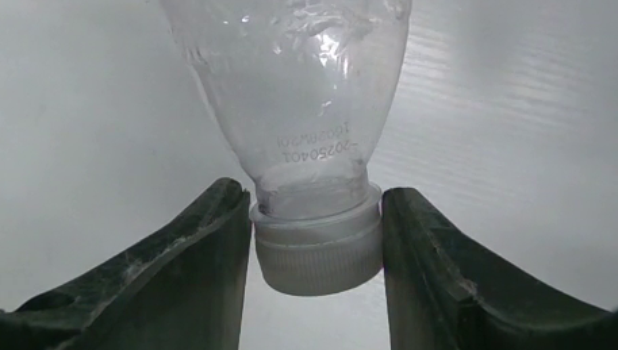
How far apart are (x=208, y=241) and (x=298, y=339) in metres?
0.31

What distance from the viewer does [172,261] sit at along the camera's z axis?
0.09 metres

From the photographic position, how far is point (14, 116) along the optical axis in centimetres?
48.7

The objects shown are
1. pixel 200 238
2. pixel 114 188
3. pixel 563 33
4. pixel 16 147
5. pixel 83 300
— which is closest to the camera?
pixel 83 300

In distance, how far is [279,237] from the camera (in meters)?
0.13

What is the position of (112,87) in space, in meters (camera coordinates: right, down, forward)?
(-0.150, -0.068, 0.447)

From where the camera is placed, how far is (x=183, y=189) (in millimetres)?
427

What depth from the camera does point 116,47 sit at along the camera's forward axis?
1.457 ft

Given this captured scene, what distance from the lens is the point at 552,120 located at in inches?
13.00

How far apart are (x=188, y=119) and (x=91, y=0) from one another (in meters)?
0.13

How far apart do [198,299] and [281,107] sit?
0.05m

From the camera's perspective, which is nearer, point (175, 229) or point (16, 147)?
point (175, 229)

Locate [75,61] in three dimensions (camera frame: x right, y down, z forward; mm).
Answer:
(-185, -90, 461)

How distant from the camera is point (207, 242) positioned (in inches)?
3.98

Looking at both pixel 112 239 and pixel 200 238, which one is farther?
pixel 112 239

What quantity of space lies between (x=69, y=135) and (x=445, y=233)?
0.42 metres

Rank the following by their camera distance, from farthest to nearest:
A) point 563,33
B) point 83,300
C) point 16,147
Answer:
point 16,147
point 563,33
point 83,300

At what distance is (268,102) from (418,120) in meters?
0.26

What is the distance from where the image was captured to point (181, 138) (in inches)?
16.76

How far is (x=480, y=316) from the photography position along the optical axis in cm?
6.5

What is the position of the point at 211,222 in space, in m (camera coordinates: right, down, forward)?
(-0.018, 0.009, 0.110)

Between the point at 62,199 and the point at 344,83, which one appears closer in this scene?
the point at 344,83

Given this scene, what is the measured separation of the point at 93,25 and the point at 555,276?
1.228 ft
